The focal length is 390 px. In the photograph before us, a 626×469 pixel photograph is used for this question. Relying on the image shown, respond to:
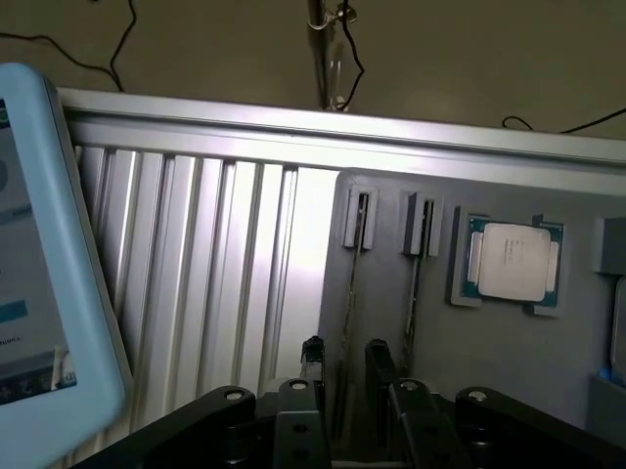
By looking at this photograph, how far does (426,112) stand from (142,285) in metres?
1.000

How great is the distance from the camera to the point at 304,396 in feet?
0.335

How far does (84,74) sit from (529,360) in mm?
1306

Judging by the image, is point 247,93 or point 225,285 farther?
point 247,93

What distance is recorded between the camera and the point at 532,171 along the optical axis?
0.237 m

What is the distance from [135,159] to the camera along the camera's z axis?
24.7cm

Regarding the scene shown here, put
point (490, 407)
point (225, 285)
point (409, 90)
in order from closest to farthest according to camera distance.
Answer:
point (490, 407) < point (225, 285) < point (409, 90)

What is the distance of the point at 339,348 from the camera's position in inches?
9.06

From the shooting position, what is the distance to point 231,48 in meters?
1.096

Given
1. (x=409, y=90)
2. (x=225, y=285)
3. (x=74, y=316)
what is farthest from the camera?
(x=409, y=90)

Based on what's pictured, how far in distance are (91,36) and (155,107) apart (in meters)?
1.142

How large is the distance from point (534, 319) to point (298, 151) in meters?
0.175

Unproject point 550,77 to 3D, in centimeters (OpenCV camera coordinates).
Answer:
(66.1, -44.9, 105.7)

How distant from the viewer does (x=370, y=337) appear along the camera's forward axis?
0.753 feet

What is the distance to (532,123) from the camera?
105.0 cm

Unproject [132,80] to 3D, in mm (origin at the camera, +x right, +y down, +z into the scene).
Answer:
(-518, -457, 1100)

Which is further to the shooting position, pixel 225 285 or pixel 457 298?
pixel 225 285

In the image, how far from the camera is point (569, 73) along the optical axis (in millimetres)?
1055

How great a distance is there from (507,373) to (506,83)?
1.069 m

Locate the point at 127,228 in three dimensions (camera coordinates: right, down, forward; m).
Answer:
(-0.118, -0.007, 0.245)

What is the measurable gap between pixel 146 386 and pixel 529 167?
0.276m

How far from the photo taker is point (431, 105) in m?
1.065

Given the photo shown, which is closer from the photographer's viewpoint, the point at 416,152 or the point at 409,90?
the point at 416,152
